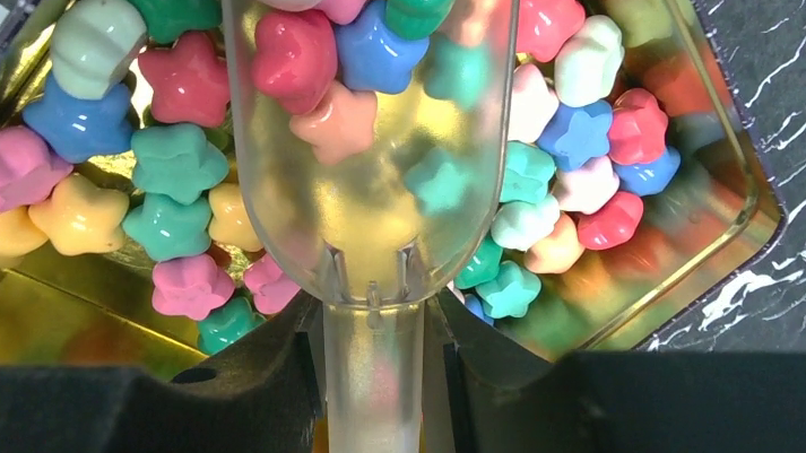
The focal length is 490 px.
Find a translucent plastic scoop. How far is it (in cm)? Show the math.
Pixel: (372, 218)
Edge pixels: (255, 227), (493, 211)
Apparent size = √((493 - 255)² + (227 - 211)²) = 239 px
Actual size ≈ 5.4 cm
Distance = focal length × actual size / apparent size = 490 × 5.4 / 239 = 11.1 cm
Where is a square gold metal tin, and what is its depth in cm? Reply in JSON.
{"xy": [59, 310], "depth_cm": 14.5}
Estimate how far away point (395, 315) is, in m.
0.113
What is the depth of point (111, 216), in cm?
12.9
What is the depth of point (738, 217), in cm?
14.7
